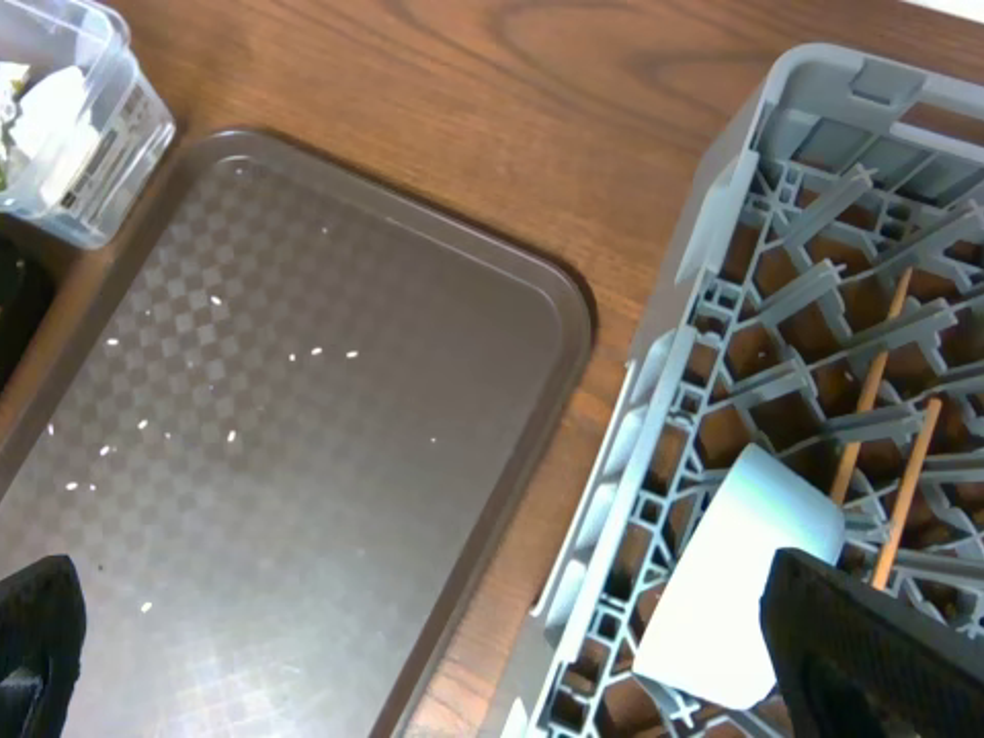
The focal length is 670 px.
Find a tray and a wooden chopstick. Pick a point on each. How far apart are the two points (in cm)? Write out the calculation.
Tray: at (273, 474), depth ≈ 40.7 cm
Wooden chopstick: at (903, 288), depth ≈ 38.4 cm
Difference across the image ≈ 38.7 cm
Depth difference = 40.7 − 38.4 = 2.3 cm
Straight-line distance = √(difference across the image² + depth difference²) = √(38.7² + 2.3²) = 38.8 cm
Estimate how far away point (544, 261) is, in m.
0.41
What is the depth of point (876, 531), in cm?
35.6
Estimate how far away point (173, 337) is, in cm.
43.1
